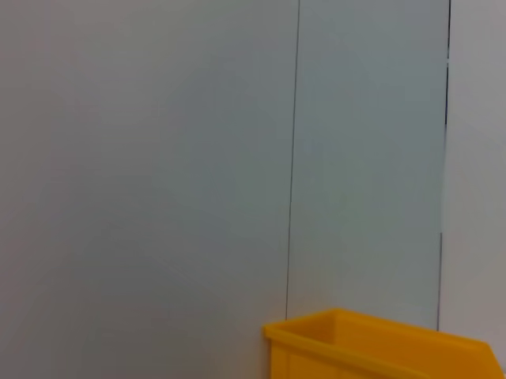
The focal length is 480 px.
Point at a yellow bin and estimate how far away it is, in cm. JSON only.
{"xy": [379, 347], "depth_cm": 55.8}
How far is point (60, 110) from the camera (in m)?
0.363
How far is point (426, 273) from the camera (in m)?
0.804
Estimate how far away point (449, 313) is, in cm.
81.3
